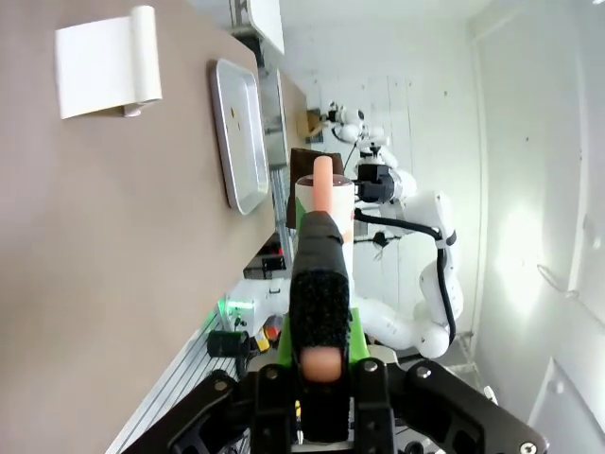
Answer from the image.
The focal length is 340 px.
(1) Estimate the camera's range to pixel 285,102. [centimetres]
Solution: Maybe 211.4 cm.
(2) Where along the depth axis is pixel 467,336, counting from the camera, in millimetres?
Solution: I'd say 4622 mm.
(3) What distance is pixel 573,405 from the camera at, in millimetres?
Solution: Its depth is about 1817 mm.
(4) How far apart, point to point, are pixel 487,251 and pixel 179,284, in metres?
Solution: Close to 4.214 m.
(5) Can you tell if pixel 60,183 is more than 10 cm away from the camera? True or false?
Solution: True
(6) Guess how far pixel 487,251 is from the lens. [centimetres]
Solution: Roughly 393.3 cm.
